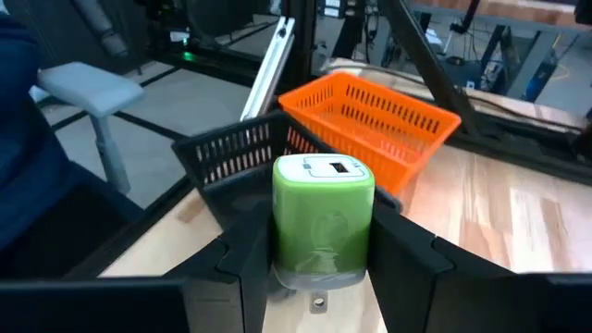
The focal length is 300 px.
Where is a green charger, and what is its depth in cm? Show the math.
Pixel: (323, 217)
Edge pixels: (275, 222), (370, 222)
Size in pixels = 370 - 275 = 95 px
Real size ≈ 2.7 cm
Depth = focal length · real size / size in pixels = 300 · 2.7 / 95 = 8.5 cm
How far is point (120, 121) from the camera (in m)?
1.893
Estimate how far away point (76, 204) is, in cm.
59.8
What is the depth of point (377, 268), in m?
0.087
